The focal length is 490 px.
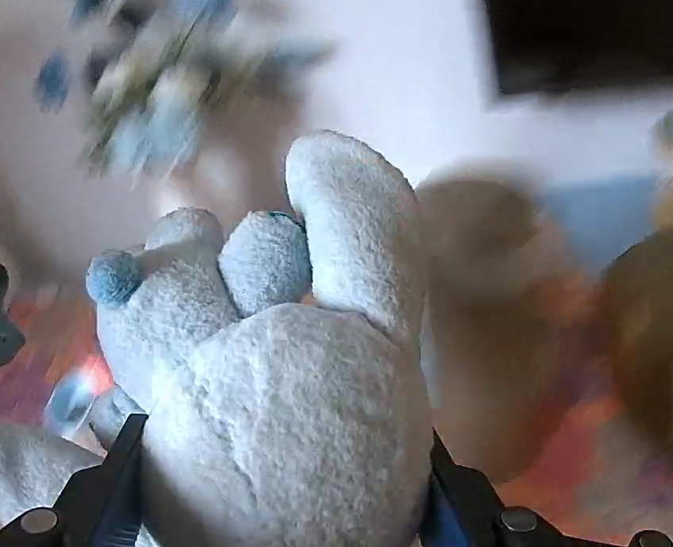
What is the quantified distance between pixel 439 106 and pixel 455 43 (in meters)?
0.082

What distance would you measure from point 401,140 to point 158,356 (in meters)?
0.516

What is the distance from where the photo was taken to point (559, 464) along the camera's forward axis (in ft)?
0.987

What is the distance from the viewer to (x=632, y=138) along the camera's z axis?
554 mm

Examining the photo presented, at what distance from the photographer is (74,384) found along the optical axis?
1.448 feet

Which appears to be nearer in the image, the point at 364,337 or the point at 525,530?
the point at 525,530

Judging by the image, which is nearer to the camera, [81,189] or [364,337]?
[364,337]

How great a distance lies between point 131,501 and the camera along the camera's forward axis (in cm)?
8.6

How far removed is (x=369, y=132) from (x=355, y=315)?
503 mm

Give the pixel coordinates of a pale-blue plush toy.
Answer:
(291,371)

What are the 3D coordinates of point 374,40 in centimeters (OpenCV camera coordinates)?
(4.9, -26.2, 51.1)

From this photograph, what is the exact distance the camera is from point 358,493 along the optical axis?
86 mm

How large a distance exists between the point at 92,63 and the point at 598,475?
64.7cm

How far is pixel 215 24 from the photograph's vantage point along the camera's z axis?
1.612 feet

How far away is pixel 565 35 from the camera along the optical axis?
400 mm

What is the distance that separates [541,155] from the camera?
1.911 feet

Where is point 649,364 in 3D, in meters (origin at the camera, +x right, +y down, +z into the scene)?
(0.257, 0.069, 0.335)

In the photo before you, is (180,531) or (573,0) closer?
(180,531)
